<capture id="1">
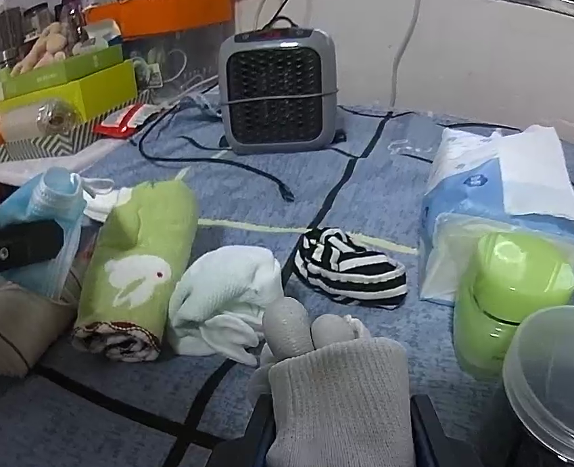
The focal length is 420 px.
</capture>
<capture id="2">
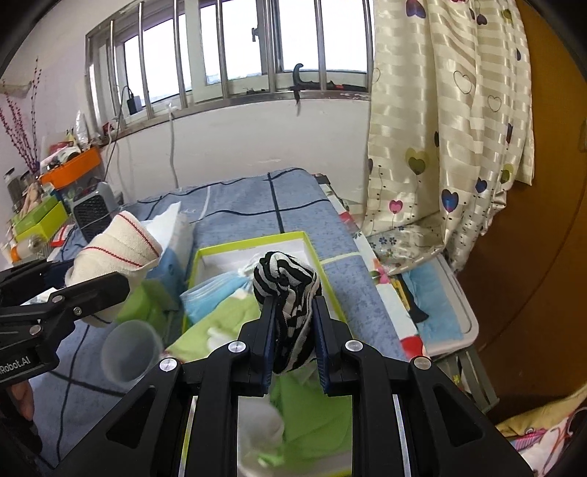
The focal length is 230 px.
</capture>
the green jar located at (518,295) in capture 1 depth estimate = 15 centimetres
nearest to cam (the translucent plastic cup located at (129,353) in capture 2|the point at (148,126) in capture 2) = The translucent plastic cup located at (129,353) in capture 2
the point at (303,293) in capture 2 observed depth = 12 centimetres
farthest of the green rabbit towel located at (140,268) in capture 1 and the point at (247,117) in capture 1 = The point at (247,117) in capture 1
